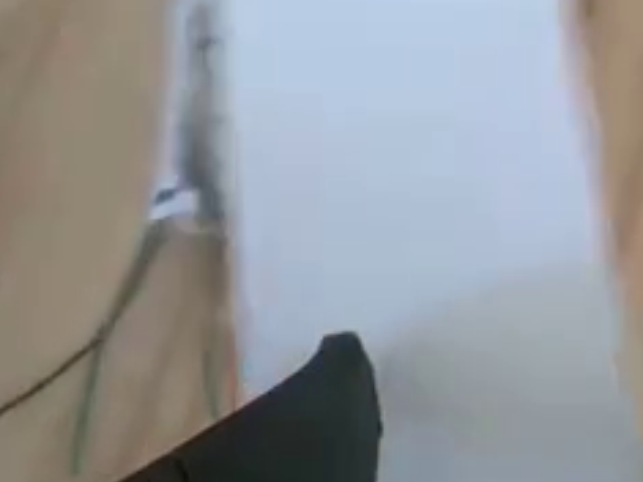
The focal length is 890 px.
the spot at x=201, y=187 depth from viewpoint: 45.7 centimeters
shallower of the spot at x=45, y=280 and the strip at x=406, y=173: the strip at x=406, y=173
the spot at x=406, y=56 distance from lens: 12.9 centimeters
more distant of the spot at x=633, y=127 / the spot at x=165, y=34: the spot at x=633, y=127
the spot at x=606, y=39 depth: 55.5 centimeters
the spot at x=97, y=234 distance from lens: 44.0 centimeters
